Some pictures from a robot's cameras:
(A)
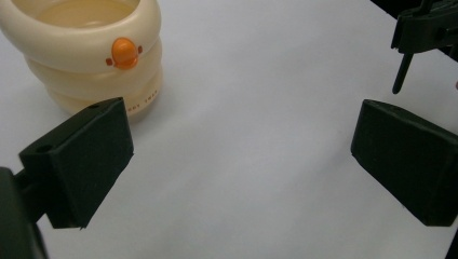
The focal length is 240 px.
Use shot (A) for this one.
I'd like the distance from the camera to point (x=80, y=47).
14.4 cm
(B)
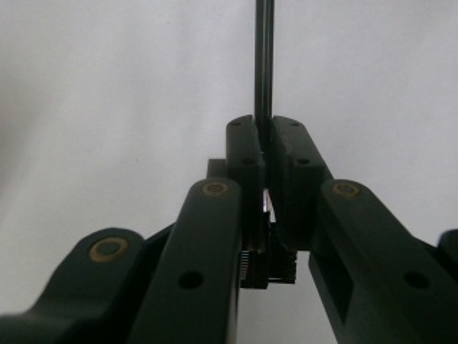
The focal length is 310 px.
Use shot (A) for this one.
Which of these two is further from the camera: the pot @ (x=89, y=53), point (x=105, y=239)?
point (x=105, y=239)
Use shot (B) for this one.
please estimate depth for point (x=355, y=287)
6.2 cm
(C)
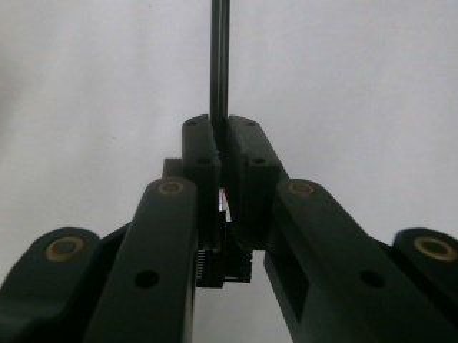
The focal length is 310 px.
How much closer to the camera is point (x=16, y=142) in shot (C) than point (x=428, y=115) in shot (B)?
2.6 cm
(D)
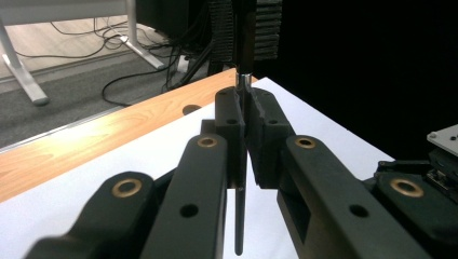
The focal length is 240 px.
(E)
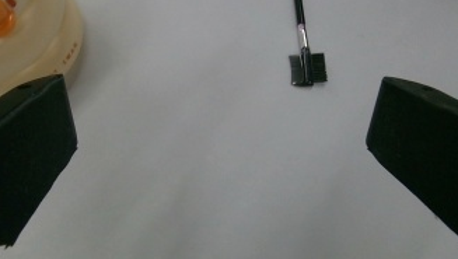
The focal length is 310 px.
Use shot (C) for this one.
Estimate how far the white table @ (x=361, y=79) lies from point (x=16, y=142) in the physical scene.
18.9 cm
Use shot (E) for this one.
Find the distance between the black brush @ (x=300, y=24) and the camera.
23.9 cm
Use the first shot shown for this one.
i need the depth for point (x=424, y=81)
37.0 cm
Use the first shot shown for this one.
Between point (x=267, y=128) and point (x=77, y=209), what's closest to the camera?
point (x=77, y=209)
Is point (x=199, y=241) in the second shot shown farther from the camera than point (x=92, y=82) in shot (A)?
no
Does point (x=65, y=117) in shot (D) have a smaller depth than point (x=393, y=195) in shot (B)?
no
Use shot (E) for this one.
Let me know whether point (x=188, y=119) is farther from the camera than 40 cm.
no
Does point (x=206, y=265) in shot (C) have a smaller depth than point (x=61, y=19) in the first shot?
yes
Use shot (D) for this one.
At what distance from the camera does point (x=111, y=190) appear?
6.1 cm
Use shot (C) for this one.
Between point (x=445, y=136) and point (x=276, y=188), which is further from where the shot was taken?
point (x=445, y=136)
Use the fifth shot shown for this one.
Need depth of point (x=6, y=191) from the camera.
6.0 cm
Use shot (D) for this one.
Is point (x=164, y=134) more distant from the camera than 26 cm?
yes
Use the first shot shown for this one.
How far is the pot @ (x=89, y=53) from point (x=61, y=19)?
8.2 cm
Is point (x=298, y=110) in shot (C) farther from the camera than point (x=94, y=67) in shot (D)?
no
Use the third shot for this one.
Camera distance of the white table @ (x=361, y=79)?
18.4 cm
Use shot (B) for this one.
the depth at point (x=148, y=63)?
15.8 cm
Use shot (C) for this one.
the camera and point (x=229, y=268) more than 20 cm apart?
no
